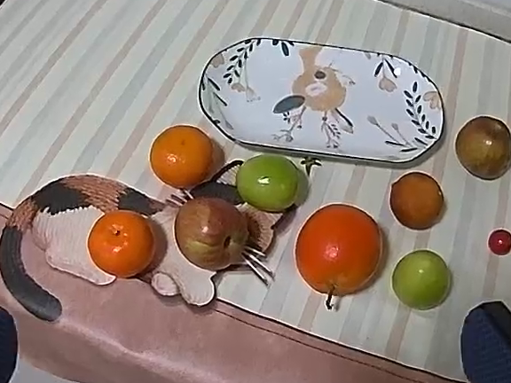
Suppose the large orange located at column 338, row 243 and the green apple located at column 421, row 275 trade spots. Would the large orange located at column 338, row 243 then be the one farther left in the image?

no

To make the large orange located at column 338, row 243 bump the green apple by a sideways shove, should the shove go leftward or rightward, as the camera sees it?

rightward

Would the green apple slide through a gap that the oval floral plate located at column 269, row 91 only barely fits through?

yes

